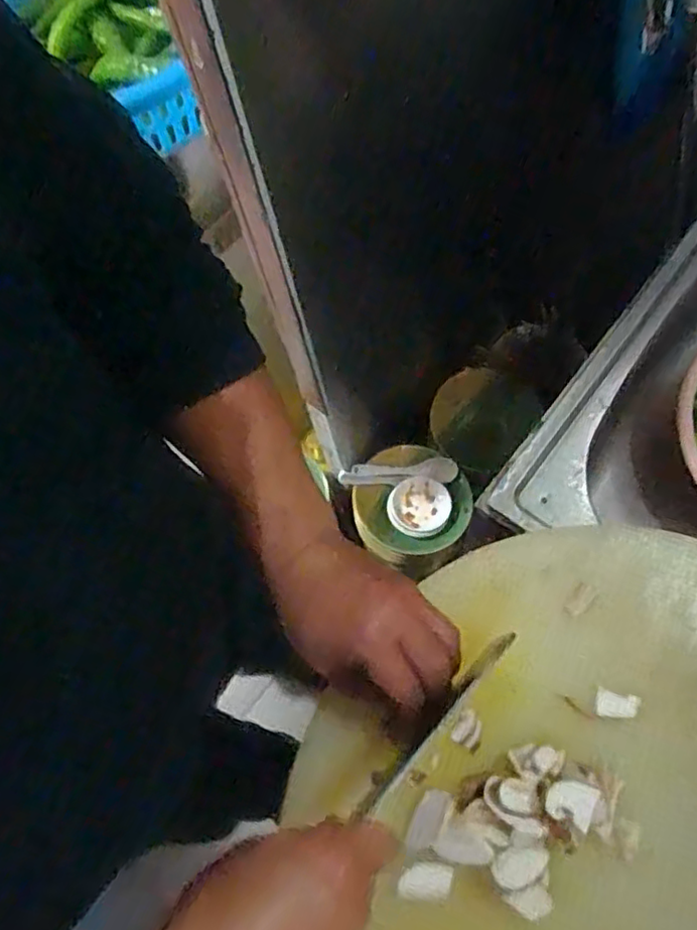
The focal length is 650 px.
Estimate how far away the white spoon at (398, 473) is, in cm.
107.0
